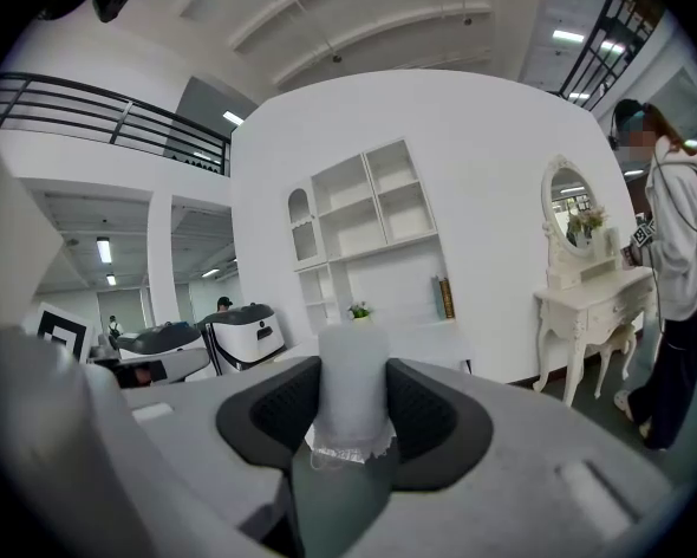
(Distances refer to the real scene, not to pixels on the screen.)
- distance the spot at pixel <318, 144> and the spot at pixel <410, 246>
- Just about 1.18 metres.
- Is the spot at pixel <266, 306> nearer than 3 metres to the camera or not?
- yes
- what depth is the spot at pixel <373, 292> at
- Somewhere near 1.30 metres.
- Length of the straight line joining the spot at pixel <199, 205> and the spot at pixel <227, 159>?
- Close to 0.94 metres.
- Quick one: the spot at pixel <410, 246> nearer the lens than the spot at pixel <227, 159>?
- yes
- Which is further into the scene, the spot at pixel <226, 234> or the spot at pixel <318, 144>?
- That would be the spot at pixel <226, 234>.
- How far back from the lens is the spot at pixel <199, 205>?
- Close to 1.67 metres.
